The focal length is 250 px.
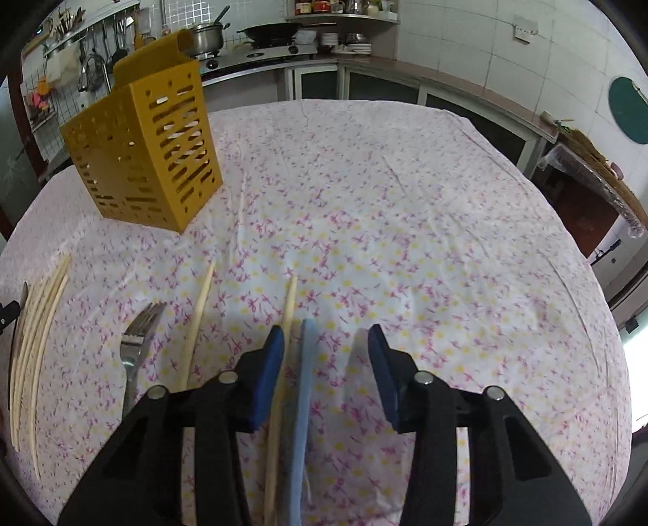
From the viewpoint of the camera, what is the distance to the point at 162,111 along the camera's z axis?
123mm

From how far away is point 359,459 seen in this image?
0.302 feet

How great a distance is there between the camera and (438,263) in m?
0.163

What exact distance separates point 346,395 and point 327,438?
0.081 feet

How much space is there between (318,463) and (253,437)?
0.035 metres

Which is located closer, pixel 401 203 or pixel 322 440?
pixel 322 440

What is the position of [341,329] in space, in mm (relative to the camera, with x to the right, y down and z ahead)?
(9, 36, 137)

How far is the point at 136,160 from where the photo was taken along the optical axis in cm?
13.3

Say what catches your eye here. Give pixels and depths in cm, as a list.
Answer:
- light-blue spatula handle (306,364): 12.5 cm
- single wooden chopstick (288,312): 14.4 cm
- slotted mustard-yellow plastic utensil holder (150,150): 12.7 cm

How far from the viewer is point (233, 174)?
0.772 ft

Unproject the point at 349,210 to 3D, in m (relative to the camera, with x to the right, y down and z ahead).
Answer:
(0.020, -0.044, 0.195)

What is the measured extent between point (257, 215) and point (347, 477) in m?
0.189

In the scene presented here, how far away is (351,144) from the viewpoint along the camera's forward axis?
270 millimetres

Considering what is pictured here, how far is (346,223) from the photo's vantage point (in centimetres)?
18.6

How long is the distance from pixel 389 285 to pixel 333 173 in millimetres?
130

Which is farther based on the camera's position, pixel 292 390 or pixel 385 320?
pixel 385 320

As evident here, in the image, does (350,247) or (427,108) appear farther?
(427,108)

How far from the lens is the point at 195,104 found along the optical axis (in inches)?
6.01
